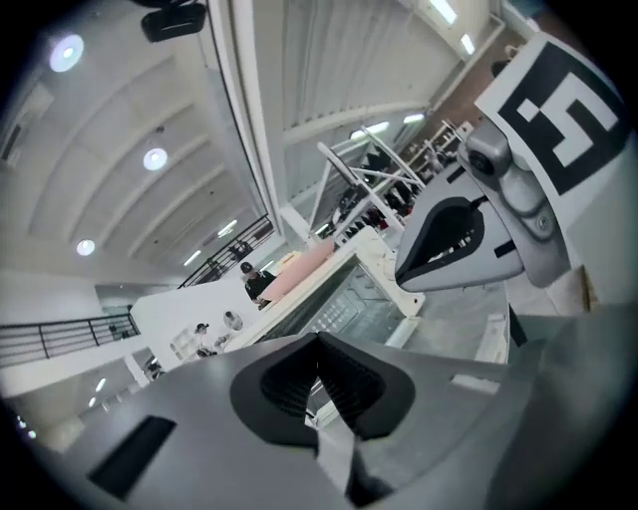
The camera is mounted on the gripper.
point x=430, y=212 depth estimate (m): 0.11
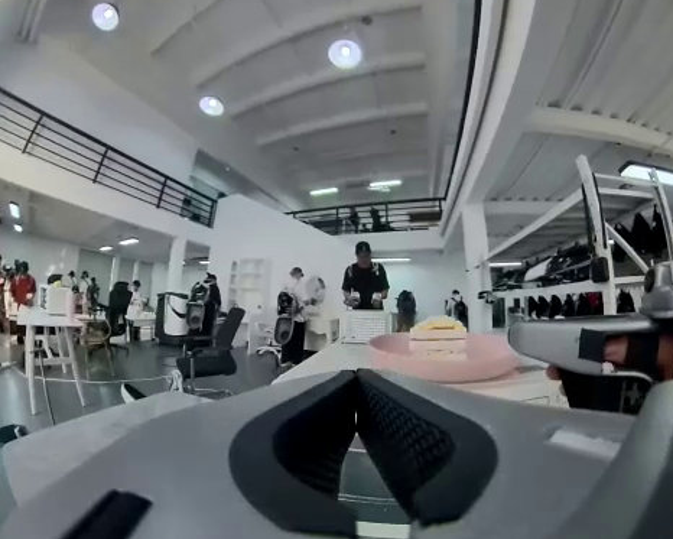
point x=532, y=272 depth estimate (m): 1.28
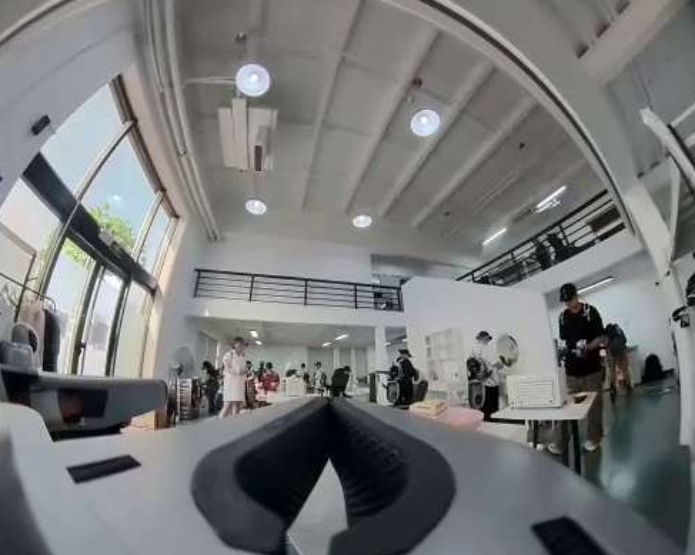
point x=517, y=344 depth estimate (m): 3.21
